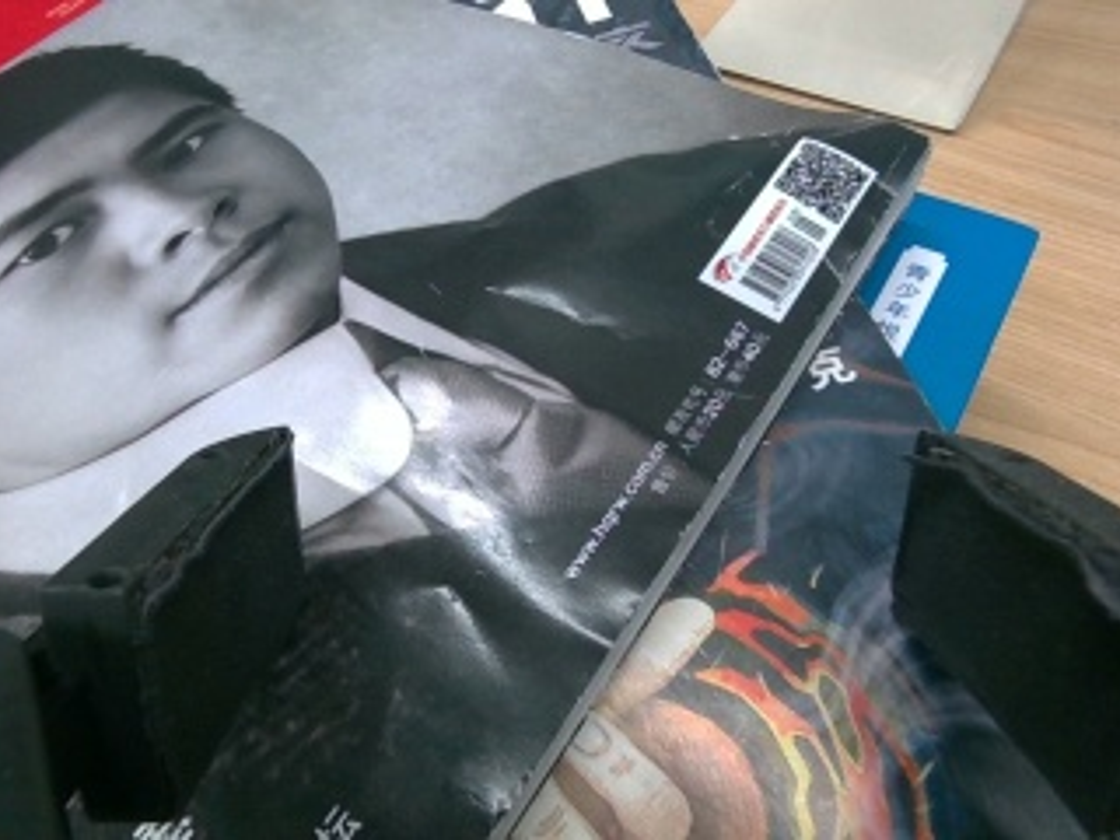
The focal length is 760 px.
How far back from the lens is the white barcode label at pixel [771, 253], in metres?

0.12

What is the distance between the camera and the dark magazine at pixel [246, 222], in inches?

5

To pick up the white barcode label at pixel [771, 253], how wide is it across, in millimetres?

14

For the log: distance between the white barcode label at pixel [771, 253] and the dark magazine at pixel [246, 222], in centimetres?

9

